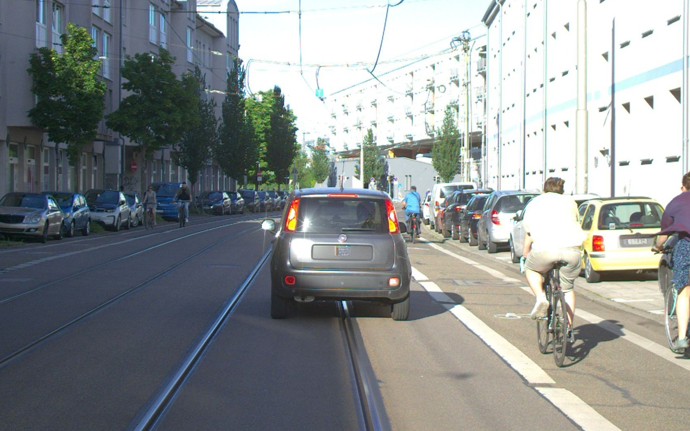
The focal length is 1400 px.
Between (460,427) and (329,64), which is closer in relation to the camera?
(460,427)

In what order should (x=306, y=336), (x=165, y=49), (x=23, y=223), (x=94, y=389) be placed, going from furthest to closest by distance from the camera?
(x=165, y=49)
(x=23, y=223)
(x=306, y=336)
(x=94, y=389)

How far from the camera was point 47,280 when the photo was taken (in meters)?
22.7

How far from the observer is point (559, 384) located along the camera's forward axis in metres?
11.5

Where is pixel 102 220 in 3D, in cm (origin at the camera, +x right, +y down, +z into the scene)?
(-850, 17, 4908)

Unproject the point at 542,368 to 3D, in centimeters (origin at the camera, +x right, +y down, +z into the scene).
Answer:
(173, 134, 1234)

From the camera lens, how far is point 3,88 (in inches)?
1976

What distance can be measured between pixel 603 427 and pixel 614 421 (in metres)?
0.38

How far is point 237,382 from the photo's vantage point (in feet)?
36.2

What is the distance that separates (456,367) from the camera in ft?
40.1

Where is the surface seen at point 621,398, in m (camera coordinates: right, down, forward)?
(2.11, 1.39, 10.73)

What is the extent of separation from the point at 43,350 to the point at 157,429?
4546 millimetres

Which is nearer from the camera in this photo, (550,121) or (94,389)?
(94,389)

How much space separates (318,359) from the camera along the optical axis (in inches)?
496

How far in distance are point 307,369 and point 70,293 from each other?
8751 mm

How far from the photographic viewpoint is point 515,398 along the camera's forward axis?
34.8 ft

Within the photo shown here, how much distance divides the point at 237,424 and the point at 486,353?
15.6 ft

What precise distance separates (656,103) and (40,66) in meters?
26.8

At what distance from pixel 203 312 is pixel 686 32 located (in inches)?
686

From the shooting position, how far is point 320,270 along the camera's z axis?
15.5m

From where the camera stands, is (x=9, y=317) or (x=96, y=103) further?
(x=96, y=103)

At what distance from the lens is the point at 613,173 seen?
39826mm

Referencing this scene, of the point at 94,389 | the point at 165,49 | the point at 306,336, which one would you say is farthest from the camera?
the point at 165,49
